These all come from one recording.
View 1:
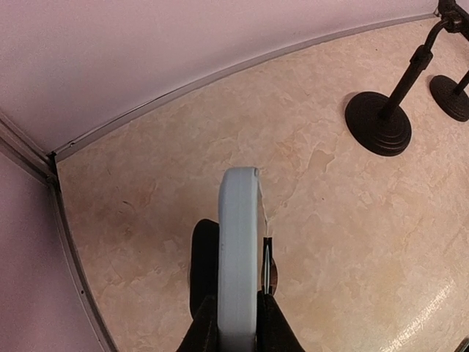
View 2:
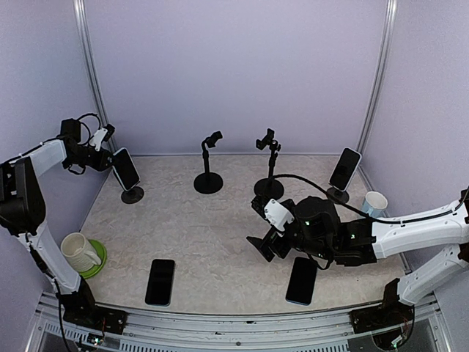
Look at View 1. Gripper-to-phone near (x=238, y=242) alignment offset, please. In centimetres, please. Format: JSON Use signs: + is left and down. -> {"left_cm": 0.0, "down_cm": -3.6}
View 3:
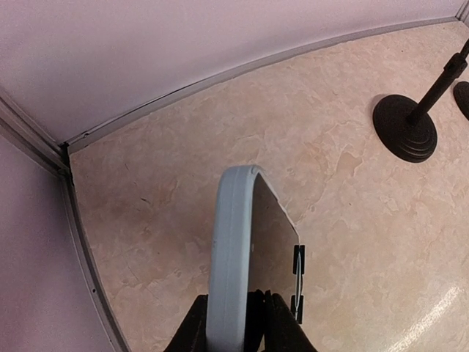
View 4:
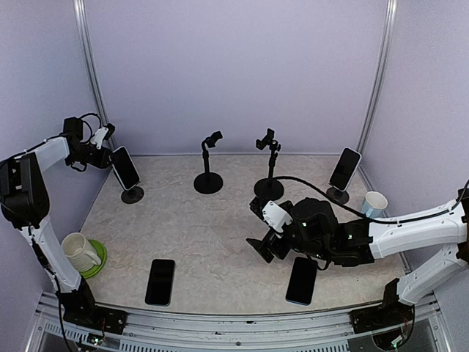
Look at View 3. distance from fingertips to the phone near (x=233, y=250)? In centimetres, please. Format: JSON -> {"estimate_cm": 3.7}
